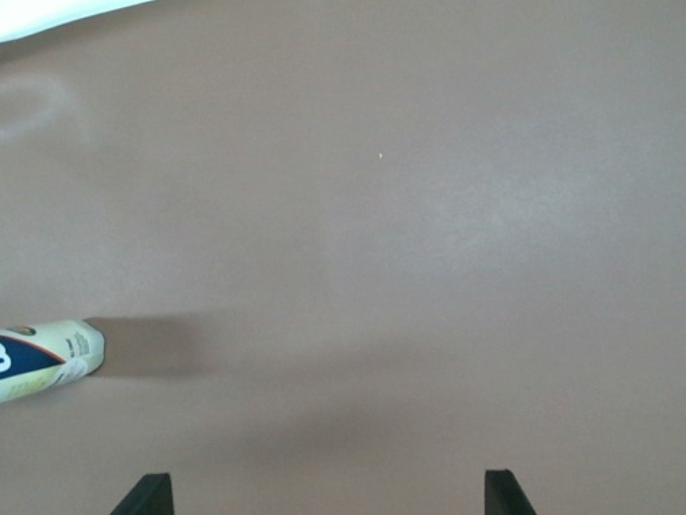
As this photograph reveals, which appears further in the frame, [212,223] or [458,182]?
[212,223]

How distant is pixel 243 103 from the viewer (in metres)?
0.65

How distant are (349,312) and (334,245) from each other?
3.19 inches

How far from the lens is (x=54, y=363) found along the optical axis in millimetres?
572

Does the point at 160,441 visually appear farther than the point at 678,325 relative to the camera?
Yes

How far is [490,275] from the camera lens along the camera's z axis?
0.60 meters

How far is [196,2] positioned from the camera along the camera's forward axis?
664 millimetres

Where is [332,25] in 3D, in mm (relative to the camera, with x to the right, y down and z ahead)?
(-12, -272, 637)

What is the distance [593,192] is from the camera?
1.914ft

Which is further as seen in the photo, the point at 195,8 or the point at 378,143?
the point at 195,8

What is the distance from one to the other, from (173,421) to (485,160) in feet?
1.60

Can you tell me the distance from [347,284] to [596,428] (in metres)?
0.33

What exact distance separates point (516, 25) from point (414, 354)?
1.284 ft

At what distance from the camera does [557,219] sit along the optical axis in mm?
589

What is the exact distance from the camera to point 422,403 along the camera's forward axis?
606 mm

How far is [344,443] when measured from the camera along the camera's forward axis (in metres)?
0.62

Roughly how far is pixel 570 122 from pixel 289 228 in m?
0.34

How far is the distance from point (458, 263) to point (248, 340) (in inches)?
10.46

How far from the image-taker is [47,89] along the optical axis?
692mm

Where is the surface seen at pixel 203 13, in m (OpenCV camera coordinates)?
(-0.168, -0.295, 0.663)

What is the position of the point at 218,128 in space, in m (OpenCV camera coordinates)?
(-0.150, -0.155, 0.656)
